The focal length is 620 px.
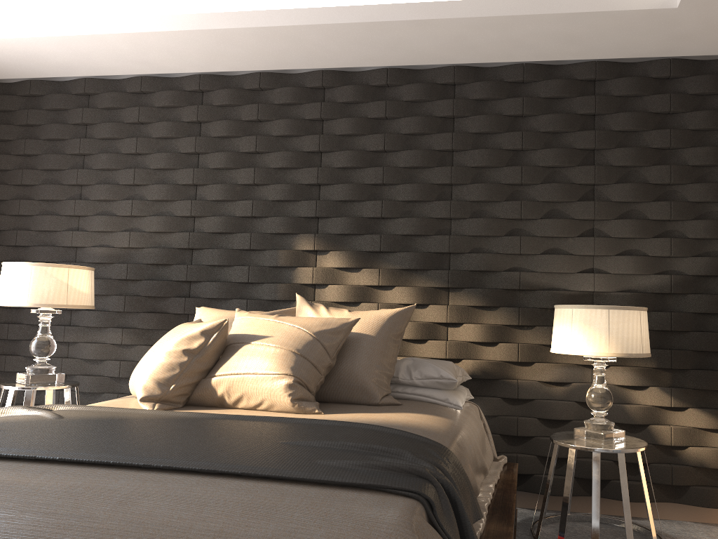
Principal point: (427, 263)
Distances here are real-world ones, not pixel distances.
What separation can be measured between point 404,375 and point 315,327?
58 cm

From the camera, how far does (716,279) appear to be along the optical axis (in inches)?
129

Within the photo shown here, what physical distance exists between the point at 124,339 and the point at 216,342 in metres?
1.52

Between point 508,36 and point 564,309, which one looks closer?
point 564,309

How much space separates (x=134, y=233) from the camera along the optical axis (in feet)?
12.6

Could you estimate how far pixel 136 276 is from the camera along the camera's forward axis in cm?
381

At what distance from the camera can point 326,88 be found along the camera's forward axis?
12.3 ft

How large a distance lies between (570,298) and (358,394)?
51.7 inches

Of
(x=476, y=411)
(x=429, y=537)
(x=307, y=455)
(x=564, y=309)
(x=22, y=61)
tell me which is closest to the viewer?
(x=429, y=537)

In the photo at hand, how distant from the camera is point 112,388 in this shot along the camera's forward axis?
378cm

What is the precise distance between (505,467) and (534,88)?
2099 mm

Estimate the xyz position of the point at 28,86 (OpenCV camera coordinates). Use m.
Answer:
(-2.61, -1.16, 4.05)

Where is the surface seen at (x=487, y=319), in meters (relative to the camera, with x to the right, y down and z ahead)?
(0.34, 0.32, 3.46)

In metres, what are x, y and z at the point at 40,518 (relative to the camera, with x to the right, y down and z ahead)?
(-0.91, 0.60, 1.45)

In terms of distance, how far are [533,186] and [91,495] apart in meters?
2.64

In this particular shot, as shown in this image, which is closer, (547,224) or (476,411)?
(476,411)

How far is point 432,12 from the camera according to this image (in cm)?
307

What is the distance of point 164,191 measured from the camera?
12.5 feet

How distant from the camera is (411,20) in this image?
121 inches

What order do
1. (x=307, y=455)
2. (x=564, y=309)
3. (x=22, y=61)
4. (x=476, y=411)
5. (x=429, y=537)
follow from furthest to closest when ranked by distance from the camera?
1. (x=22, y=61)
2. (x=476, y=411)
3. (x=564, y=309)
4. (x=307, y=455)
5. (x=429, y=537)

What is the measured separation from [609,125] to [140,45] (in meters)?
2.68

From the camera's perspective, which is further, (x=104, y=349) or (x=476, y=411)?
(x=104, y=349)

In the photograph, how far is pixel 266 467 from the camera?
1.62 metres
